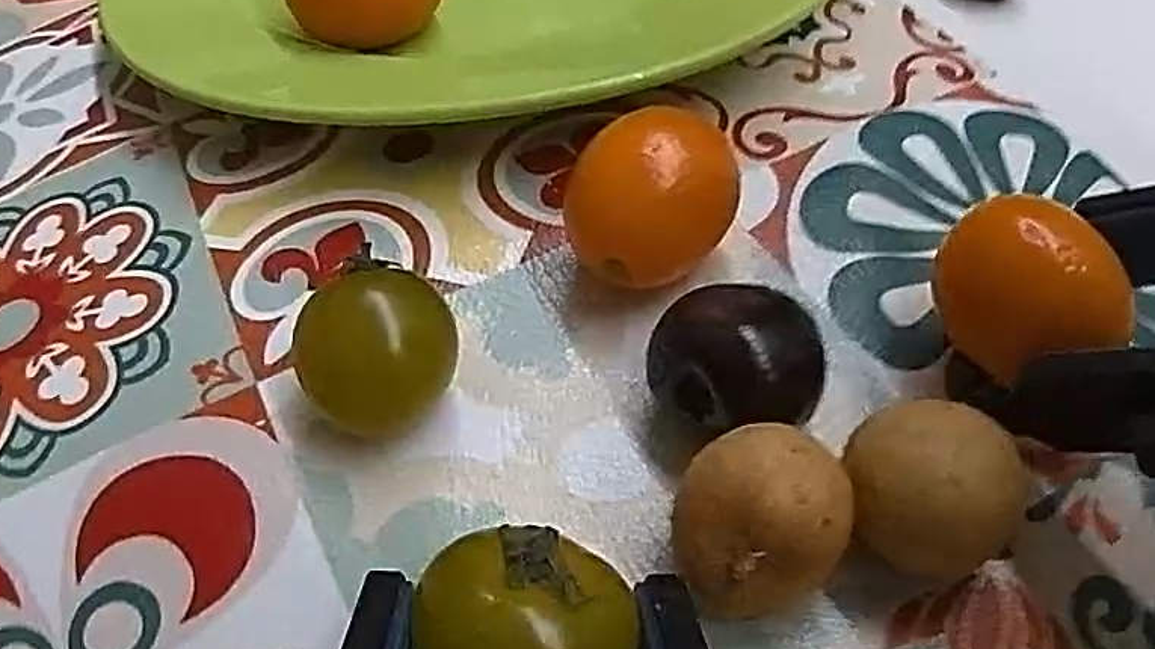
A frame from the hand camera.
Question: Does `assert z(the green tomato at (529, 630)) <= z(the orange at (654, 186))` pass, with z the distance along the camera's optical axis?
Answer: Yes.

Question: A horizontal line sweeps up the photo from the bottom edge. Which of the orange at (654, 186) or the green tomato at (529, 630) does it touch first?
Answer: The green tomato.

